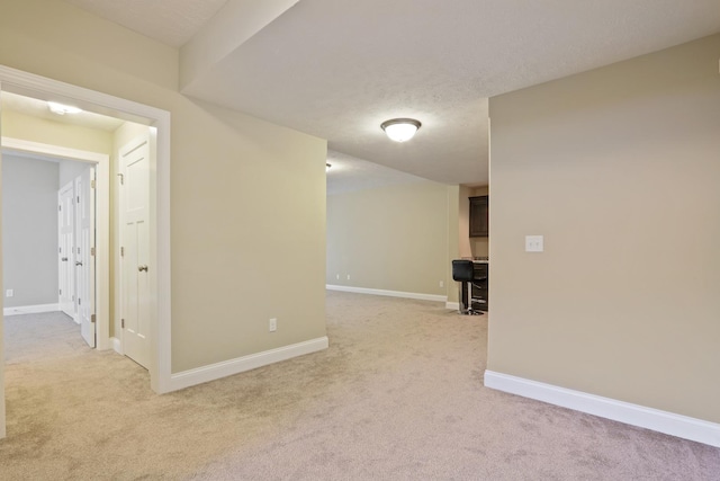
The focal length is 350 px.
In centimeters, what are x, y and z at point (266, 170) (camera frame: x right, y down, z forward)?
(-89, -66, 331)

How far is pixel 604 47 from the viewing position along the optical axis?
6.72ft

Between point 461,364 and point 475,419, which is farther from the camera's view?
point 461,364

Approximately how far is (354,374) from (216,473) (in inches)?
58.8

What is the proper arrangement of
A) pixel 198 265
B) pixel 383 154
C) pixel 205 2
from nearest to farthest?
pixel 205 2, pixel 198 265, pixel 383 154

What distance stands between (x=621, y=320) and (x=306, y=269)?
268 cm

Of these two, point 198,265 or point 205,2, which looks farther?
point 198,265

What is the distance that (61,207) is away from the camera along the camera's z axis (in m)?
5.49

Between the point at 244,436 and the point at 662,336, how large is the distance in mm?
2549

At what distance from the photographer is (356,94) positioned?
8.80 feet

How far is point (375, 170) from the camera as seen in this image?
6.26 metres

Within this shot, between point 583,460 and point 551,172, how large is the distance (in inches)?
70.1

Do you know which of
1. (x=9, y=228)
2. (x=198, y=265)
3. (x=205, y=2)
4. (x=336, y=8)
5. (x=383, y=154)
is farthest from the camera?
(x=9, y=228)

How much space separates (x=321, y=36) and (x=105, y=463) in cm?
250

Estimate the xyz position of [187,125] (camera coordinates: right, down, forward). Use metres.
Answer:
(-1.37, -0.91, 2.76)

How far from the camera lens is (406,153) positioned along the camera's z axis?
443cm

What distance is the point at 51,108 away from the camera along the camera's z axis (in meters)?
3.11

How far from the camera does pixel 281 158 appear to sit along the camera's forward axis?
3.45 m

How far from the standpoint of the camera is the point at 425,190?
7.37 meters

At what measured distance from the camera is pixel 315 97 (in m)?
2.74

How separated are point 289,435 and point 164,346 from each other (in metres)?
1.25

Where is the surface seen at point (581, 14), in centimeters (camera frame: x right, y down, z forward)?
(110, -113, 174)
